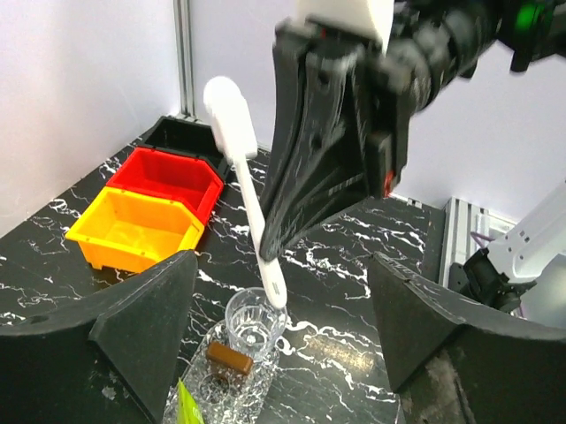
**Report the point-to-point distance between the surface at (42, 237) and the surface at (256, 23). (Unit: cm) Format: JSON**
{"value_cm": 60.2}

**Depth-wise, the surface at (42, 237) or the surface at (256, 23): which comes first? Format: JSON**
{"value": "surface at (42, 237)"}

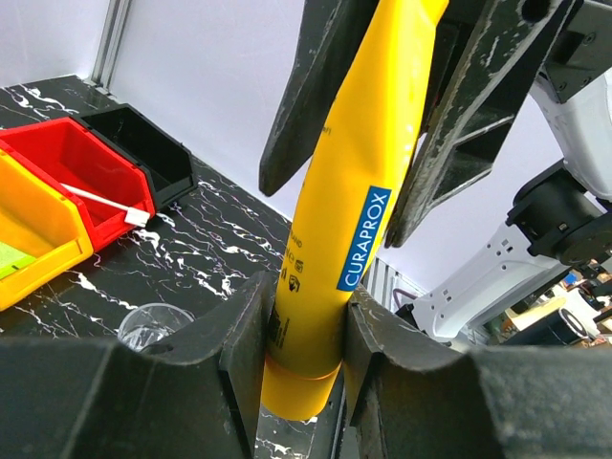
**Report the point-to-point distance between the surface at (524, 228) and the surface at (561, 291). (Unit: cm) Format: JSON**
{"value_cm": 68.5}

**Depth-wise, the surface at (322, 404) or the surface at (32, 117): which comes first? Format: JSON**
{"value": "surface at (322, 404)"}

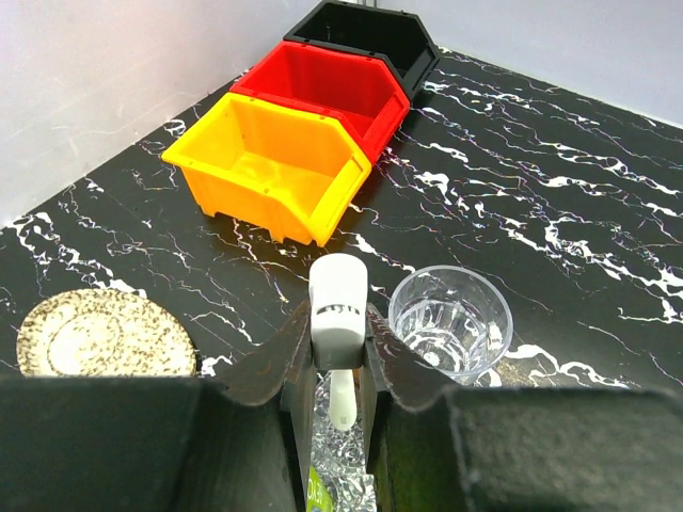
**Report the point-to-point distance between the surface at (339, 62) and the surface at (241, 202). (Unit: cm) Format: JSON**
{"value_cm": 22.7}

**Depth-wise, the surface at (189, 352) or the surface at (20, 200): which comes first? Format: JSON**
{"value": "surface at (189, 352)"}

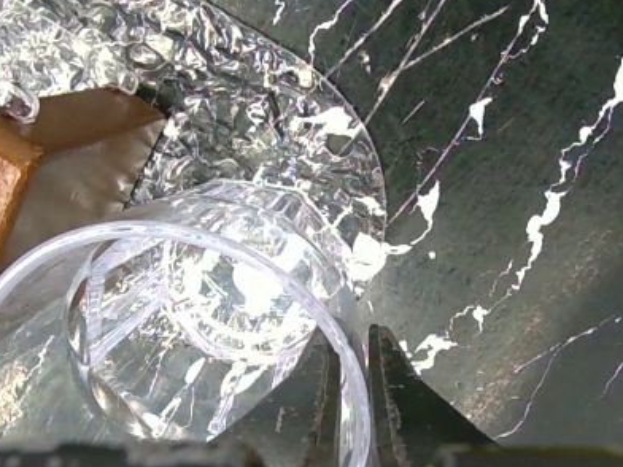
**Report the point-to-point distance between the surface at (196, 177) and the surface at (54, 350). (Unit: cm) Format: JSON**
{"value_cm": 8.2}

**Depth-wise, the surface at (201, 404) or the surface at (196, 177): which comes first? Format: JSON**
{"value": "surface at (201, 404)"}

